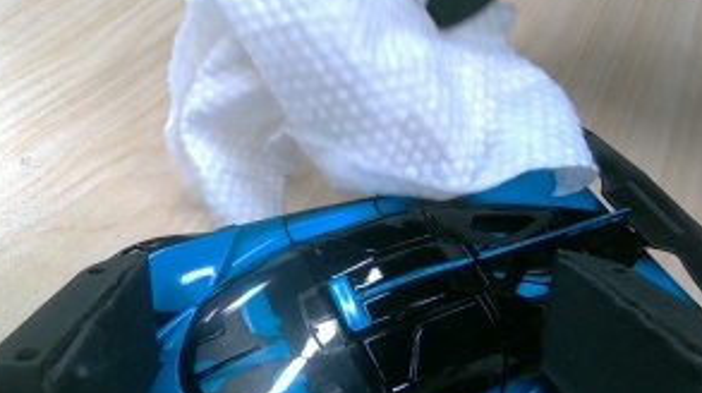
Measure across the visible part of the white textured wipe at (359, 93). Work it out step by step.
Physical span: about 9.9 cm
Endpoints: (173, 93), (564, 93)
Apparent span = 564 - 173 = 391 px
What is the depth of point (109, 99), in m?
0.176
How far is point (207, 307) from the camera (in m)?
0.105
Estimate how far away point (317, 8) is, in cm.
11.6
